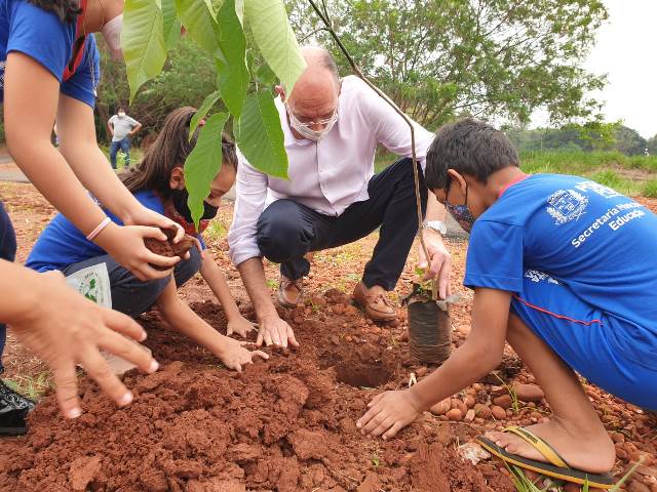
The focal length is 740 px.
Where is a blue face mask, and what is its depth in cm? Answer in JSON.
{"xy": [461, 212], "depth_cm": 173.1}
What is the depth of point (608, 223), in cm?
144.9
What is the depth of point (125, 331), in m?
1.040
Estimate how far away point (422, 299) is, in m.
1.786
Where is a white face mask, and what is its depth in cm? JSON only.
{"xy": [309, 130], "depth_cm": 202.7}
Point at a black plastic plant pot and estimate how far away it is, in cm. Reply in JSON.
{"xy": [429, 332], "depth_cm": 179.2}
